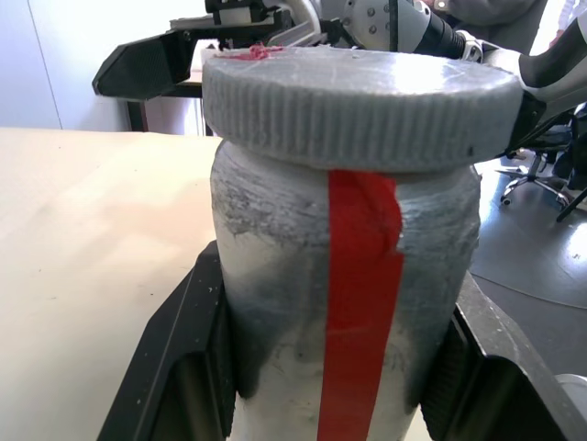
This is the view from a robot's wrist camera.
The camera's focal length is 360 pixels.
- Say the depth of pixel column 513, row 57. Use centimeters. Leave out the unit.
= 30.1
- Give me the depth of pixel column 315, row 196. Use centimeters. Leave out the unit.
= 5.4
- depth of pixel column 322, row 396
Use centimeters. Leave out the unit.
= 6.4
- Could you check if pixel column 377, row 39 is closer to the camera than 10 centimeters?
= No
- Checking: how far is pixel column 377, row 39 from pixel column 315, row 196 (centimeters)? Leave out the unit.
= 22.9
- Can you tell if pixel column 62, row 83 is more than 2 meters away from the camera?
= No
